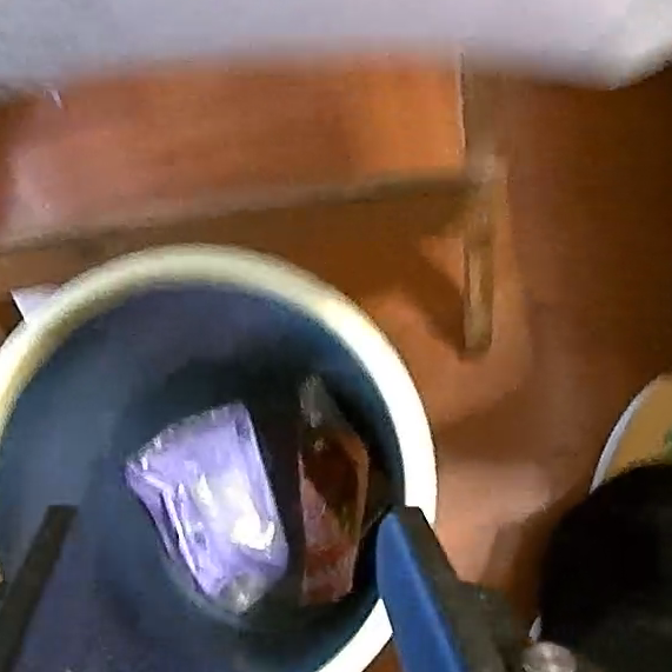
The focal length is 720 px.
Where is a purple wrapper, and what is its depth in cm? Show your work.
Location: (201, 479)
Endpoints: (174, 425), (270, 587)
Apparent size = √((270 - 174)² + (587 - 425)²) = 188 px
Actual size ≈ 13.7 cm
Distance = focal length × actual size / apparent size = 720 × 13.7 / 188 = 52.5 cm
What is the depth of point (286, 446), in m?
0.54
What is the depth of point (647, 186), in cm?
55.2
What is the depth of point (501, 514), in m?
0.52
